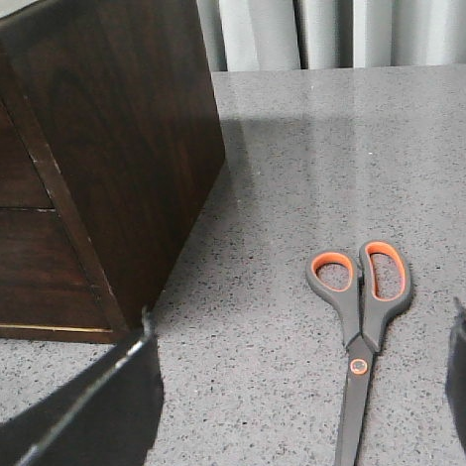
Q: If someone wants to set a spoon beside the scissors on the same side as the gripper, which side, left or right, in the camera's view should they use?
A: Left.
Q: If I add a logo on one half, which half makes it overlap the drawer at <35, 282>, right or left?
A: Left.
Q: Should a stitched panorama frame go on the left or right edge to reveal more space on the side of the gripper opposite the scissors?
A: Left.
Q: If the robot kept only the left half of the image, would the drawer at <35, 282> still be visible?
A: Yes.
